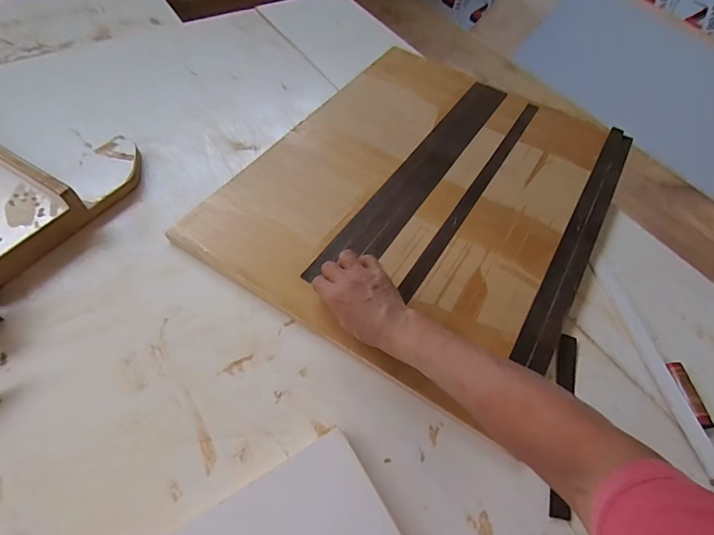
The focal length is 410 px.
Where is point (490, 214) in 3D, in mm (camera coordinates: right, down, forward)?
(206, -81, 634)

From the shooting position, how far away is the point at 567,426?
0.292 meters

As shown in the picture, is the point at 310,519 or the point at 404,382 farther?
the point at 404,382

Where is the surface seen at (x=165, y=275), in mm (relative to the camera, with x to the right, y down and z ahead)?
(-252, 11, 542)

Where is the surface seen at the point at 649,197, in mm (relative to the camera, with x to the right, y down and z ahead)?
(1083, -260, 1523)

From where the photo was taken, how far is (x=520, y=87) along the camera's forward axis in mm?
1848

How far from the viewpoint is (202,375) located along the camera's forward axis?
1.574 feet

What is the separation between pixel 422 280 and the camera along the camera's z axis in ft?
1.822

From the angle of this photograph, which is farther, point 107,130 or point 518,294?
point 107,130

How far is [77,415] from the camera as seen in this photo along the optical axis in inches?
17.40

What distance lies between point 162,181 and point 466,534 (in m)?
0.618

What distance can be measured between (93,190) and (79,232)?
0.217ft

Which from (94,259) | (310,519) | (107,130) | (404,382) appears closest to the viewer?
(310,519)

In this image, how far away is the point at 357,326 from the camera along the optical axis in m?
0.445

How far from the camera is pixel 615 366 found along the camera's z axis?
52.2 centimetres

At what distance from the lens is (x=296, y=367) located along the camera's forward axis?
490 millimetres

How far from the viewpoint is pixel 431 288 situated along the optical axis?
0.549 m

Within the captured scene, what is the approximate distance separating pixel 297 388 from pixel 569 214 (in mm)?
484

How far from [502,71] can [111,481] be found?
6.645 feet

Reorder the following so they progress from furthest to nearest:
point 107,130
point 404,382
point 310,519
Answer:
point 107,130 → point 404,382 → point 310,519

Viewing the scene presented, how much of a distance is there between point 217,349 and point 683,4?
2.160 metres

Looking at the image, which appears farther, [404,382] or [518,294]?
[518,294]

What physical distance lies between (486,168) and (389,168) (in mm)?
165
